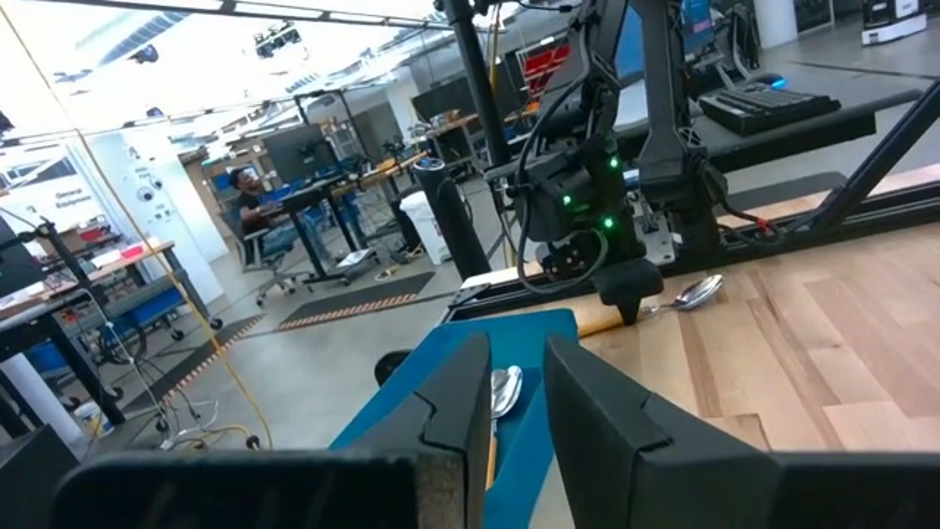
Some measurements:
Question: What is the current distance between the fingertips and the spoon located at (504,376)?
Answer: 0.412 meters

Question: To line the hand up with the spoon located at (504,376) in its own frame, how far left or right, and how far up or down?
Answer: right by 0.021 meters, then down by 0.227 meters

